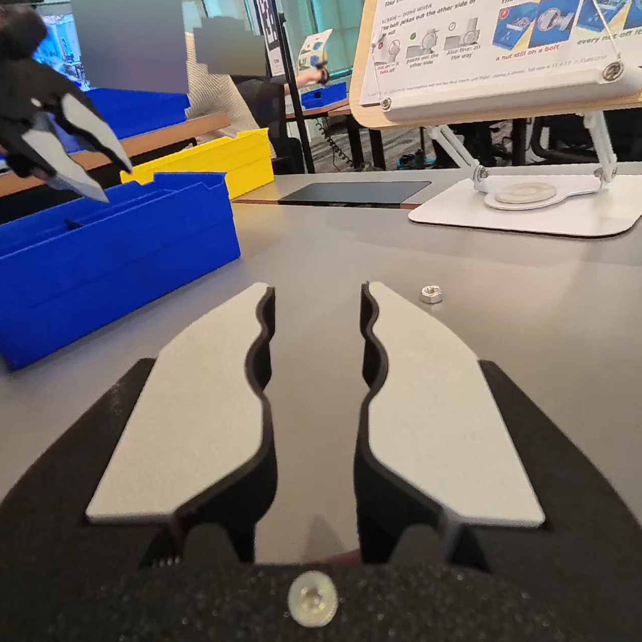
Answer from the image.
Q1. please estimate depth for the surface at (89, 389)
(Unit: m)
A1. approx. 0.331 m

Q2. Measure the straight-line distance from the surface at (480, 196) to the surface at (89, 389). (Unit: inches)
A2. approx. 18.5 in

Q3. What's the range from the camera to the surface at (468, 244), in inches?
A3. approx. 15.8 in

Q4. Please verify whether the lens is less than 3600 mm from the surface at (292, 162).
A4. yes

